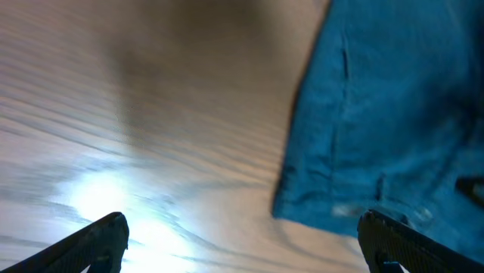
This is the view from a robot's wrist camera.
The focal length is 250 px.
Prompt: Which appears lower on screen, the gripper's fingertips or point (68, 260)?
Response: point (68, 260)

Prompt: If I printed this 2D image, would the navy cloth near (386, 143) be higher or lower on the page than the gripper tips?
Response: higher

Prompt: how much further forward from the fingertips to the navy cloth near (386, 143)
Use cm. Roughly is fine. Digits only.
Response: 19

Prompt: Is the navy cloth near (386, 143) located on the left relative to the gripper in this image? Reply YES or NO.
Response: NO

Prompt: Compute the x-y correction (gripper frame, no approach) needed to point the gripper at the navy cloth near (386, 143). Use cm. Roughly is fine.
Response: right by 17 and down by 6

